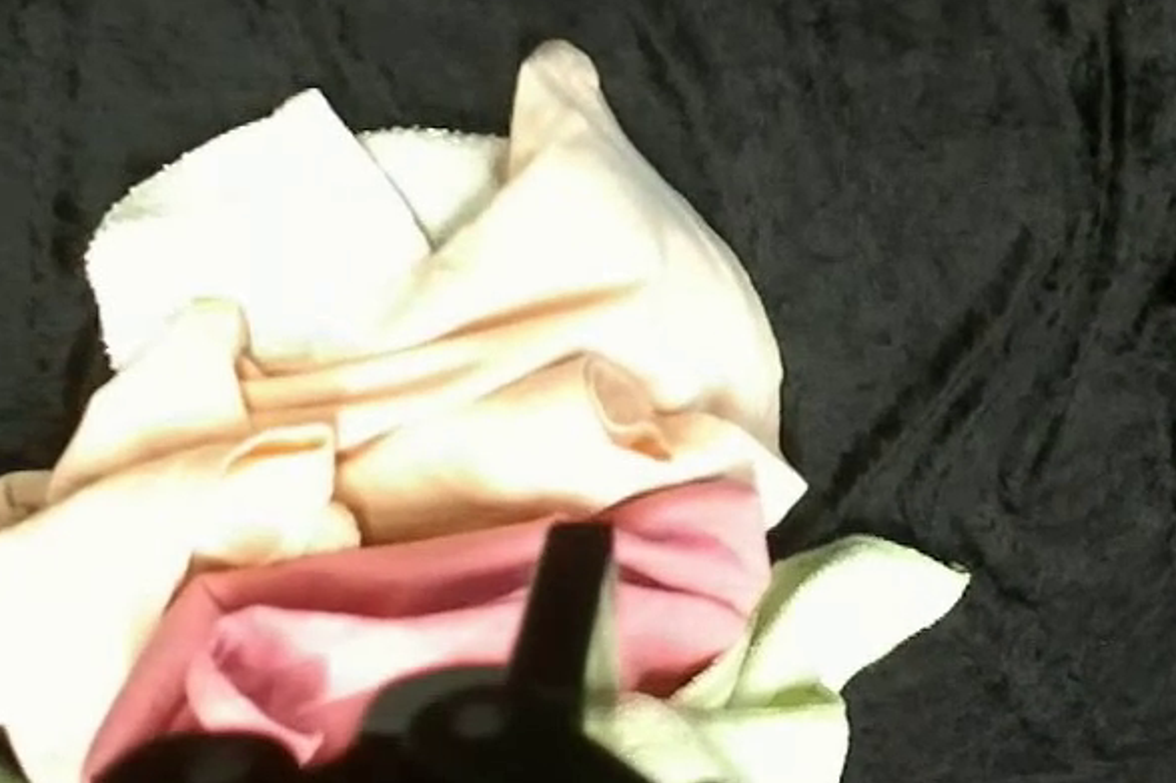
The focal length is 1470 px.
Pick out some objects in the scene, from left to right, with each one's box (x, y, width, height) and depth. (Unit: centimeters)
1. white cloth: [84, 90, 347, 278], 42.5 cm
2. white cloth: [359, 128, 148, 116], 43.7 cm

